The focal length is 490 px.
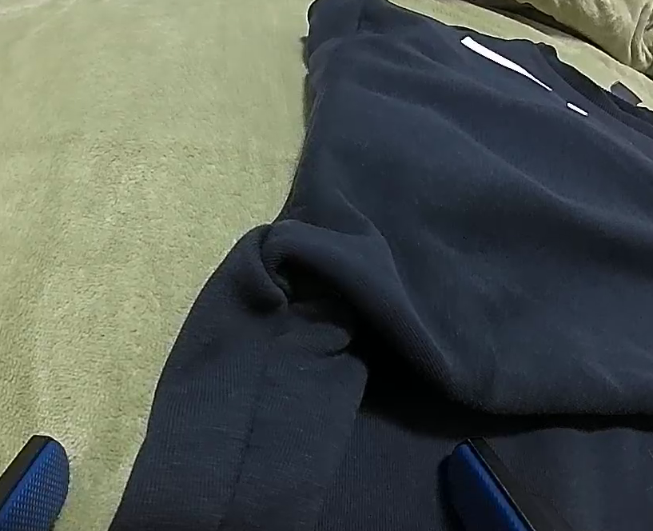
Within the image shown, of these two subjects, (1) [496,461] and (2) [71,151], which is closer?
(1) [496,461]

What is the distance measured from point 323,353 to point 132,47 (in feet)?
0.73

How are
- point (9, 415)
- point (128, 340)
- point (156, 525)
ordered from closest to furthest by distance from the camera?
1. point (156, 525)
2. point (9, 415)
3. point (128, 340)

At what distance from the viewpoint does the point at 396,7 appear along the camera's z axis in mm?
247

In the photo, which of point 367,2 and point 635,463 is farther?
point 367,2

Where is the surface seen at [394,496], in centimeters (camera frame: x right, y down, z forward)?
(1.6, 4.9, 9.7)

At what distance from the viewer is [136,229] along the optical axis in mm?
144

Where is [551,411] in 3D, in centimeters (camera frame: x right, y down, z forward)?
(6.0, 3.7, 11.7)

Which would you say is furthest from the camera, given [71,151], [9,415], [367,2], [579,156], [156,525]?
[367,2]

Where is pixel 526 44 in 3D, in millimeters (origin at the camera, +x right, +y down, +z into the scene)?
(163, -177, 343)

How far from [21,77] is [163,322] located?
0.576 feet

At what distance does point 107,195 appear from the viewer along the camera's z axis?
0.500 feet

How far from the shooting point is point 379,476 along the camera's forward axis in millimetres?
99

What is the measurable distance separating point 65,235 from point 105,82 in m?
0.11

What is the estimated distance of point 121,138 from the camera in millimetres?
176

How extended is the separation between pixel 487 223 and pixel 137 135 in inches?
5.23

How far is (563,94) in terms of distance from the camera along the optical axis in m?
0.30

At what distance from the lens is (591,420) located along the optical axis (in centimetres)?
12.1

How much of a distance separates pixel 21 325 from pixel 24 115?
11.8 centimetres

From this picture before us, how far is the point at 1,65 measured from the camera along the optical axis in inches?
8.32

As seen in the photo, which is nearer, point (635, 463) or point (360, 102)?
point (635, 463)

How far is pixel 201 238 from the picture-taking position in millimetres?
147

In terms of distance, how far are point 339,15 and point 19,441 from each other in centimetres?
25.2
